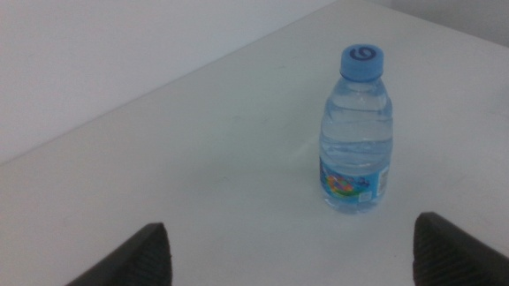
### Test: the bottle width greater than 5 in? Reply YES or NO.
NO

